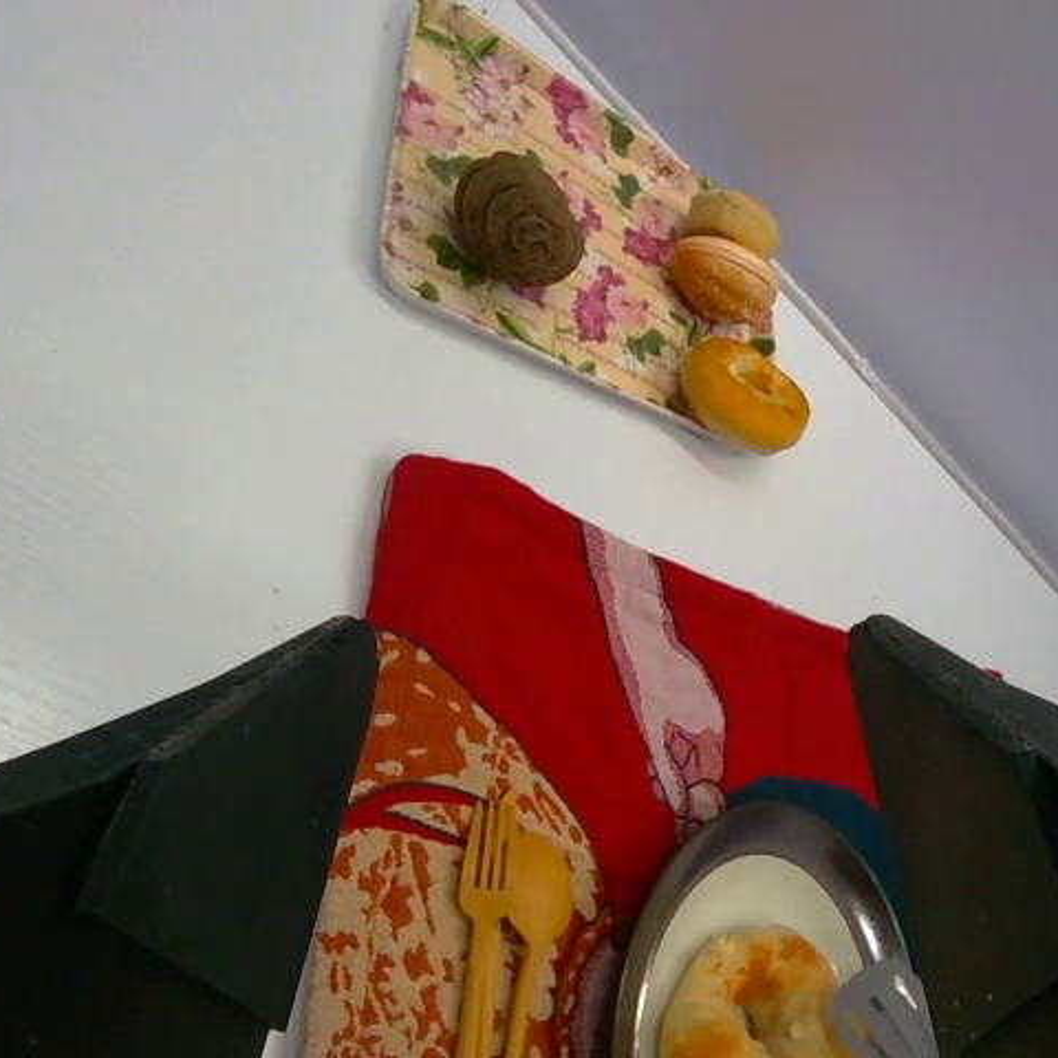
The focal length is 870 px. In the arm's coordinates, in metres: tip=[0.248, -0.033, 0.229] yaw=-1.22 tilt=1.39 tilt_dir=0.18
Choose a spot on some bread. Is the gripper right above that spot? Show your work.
Bread: pixel (754, 997)
Where the gripper would land: (211, 789)
Offset right in the image ≈ 0.252 m
Offset up in the image ≈ -0.073 m
Image right, in the arm's axes = (cos(yaw), sin(yaw)) = (cos(-1.22), sin(-1.22)) = (0.344, -0.939)
Image up, in the arm's axes = (-sin(yaw), cos(yaw)) = (0.939, 0.344)
Move = offset right × image right + offset up × image up = 0.252 × (0.344, -0.939) + (-0.073) × (0.939, 0.344) = (0.018, -0.262) m
New position = tip + move = (0.248, -0.033) + (0.018, -0.262) = (0.266, -0.295) m
Length of the move = √(0.018² + (-0.262)²) = 0.263 m
Lined up (within 0.02 m)? 0.263 ≥ 0.02, so no
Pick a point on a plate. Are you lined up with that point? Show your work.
Plate: pixel (662, 948)
Where the gripper would land: (211, 789)
Offset right in the image ≈ 0.202 m
Offset up in the image ≈ -0.051 m
Image right, in the arm's axes = (cos(yaw), sin(yaw)) = (cos(-1.22), sin(-1.22)) = (0.344, -0.939)
Image up, in the arm's axes = (-sin(yaw), cos(yaw)) = (0.939, 0.344)
Move = offset right × image right + offset up × image up = 0.202 × (0.344, -0.939) + (-0.051) × (0.939, 0.344) = (0.022, -0.207) m
New position = tip + move = (0.248, -0.033) + (0.022, -0.207) = (0.270, -0.240) m
Length of the move = √(0.022² + (-0.207)²) = 0.208 m
Lined up (within 0.02 m)? 0.208 ≥ 0.02, so no
